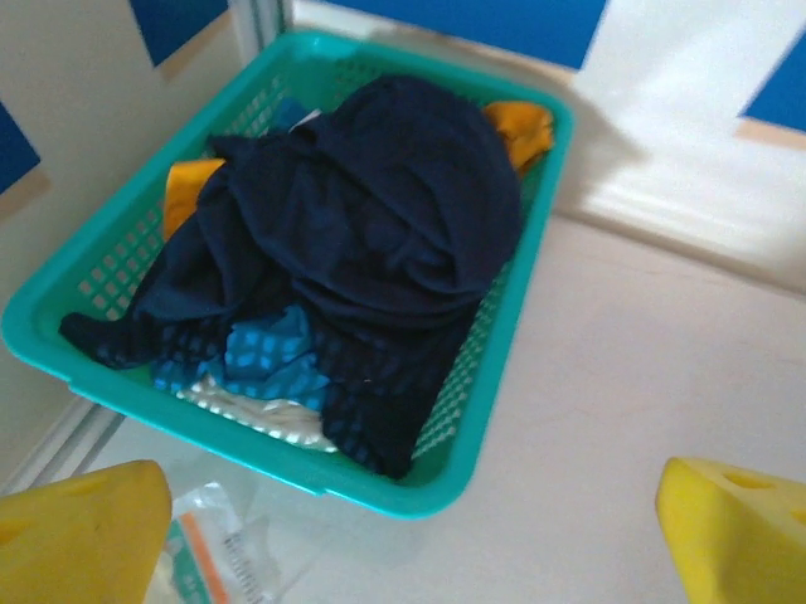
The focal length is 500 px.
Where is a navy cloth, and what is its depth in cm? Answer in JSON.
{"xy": [373, 214], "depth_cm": 29.5}
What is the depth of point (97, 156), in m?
0.330
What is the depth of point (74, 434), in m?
0.336
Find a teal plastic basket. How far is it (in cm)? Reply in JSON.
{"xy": [93, 276], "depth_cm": 29.8}
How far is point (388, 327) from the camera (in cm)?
30.3
